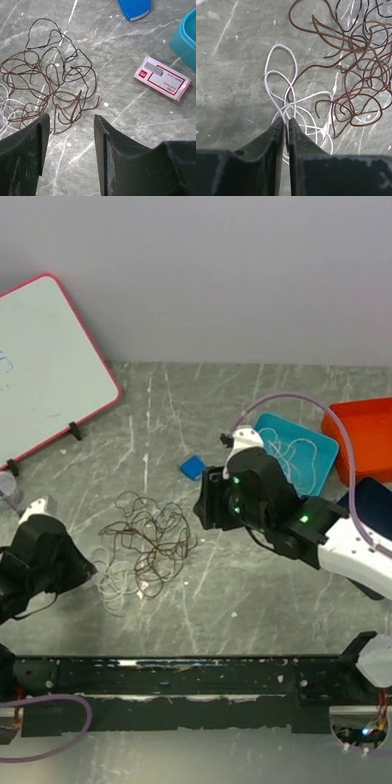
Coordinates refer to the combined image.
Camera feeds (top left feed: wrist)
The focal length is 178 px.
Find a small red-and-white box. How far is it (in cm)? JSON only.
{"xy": [163, 78], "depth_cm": 25.3}
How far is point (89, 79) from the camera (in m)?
0.301
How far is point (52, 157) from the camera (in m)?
0.316
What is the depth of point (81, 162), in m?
0.301
